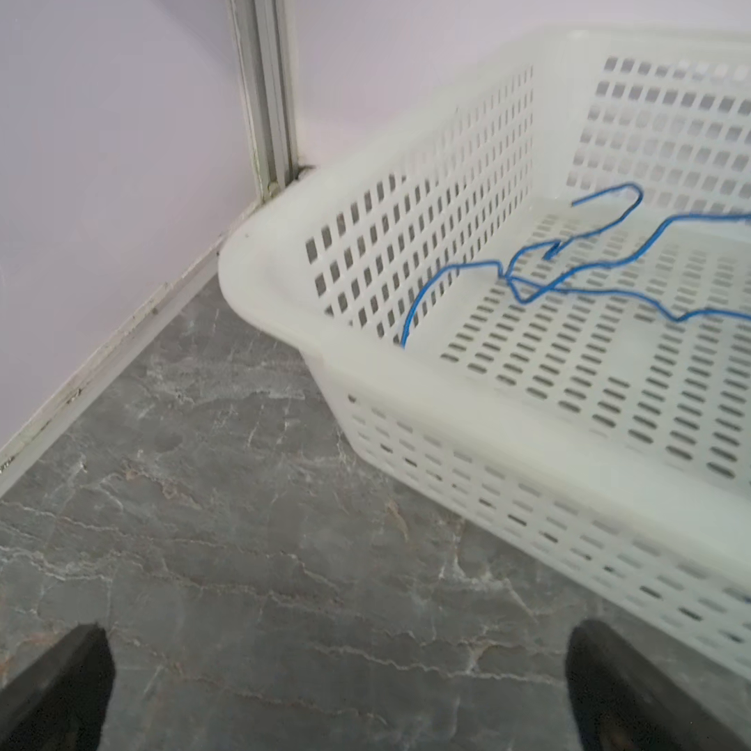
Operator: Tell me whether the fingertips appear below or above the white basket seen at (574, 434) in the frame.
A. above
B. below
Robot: B. below
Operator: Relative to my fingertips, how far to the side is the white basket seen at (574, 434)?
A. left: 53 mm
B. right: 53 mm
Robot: B. right: 53 mm
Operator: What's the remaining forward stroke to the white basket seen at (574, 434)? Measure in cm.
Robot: 2.3 cm.
